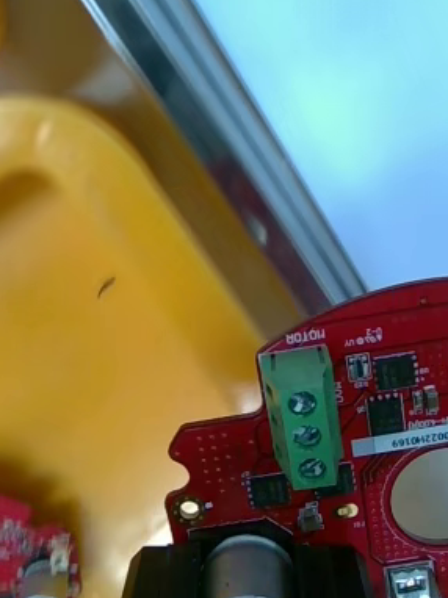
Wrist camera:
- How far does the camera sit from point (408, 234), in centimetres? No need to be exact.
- roughly 21 cm
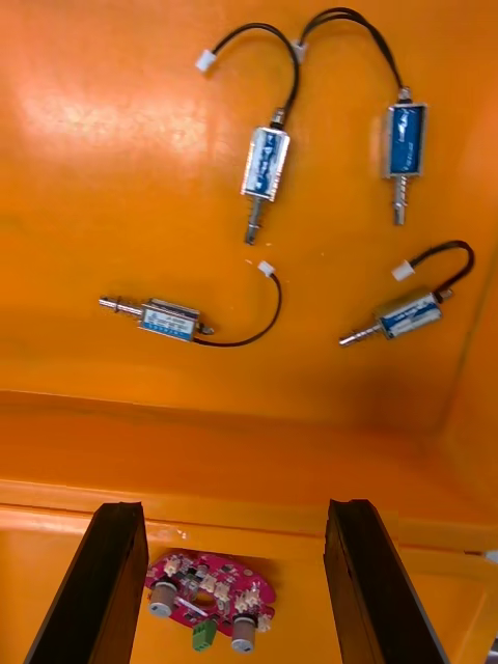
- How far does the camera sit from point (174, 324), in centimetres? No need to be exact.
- roughly 21 cm
